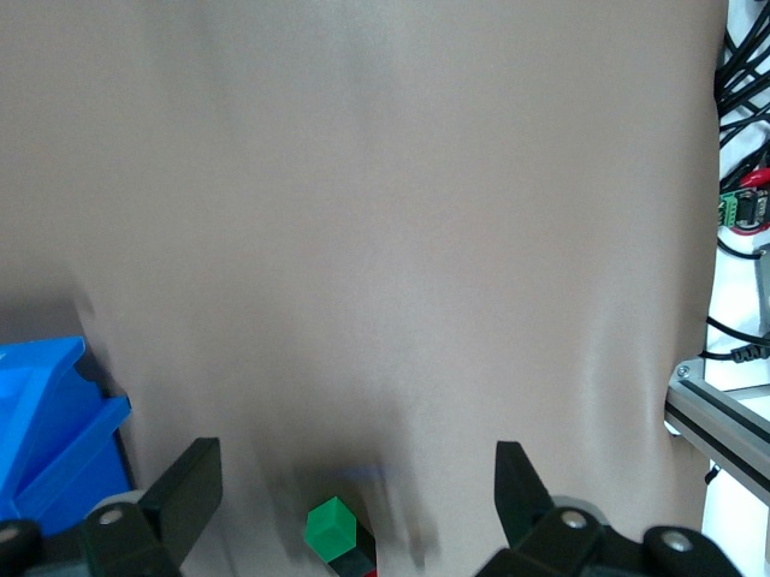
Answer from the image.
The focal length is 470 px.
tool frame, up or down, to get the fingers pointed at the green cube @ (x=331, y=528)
down
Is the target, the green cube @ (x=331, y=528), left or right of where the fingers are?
left
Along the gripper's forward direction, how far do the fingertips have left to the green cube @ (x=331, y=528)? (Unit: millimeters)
243
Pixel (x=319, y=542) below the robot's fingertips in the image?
yes
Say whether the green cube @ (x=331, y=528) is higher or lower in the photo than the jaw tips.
lower
